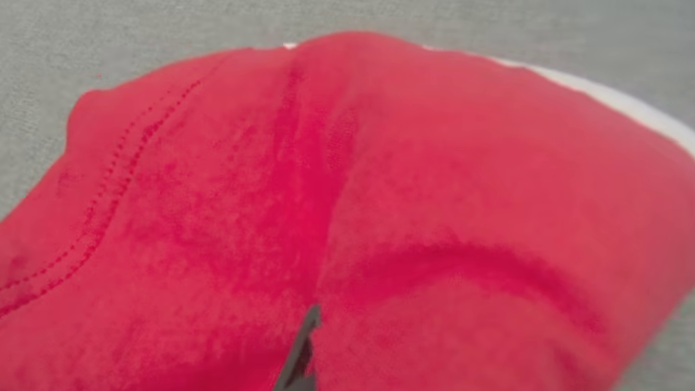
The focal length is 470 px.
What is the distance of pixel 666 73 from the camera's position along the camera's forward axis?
0.14 meters

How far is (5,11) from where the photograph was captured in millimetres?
291

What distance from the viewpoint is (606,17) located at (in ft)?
0.54

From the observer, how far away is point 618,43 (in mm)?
155

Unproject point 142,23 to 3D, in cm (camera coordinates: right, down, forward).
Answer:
(-10.1, -8.4, 23.4)

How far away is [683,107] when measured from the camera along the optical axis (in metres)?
0.14

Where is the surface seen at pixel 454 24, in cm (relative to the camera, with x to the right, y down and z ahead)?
(4.0, -6.3, 17.7)

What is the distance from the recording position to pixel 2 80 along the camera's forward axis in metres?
0.24

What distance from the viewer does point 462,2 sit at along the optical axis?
18.4cm

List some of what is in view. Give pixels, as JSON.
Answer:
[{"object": "red fabric", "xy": [353, 207]}]

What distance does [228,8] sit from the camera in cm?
22.1
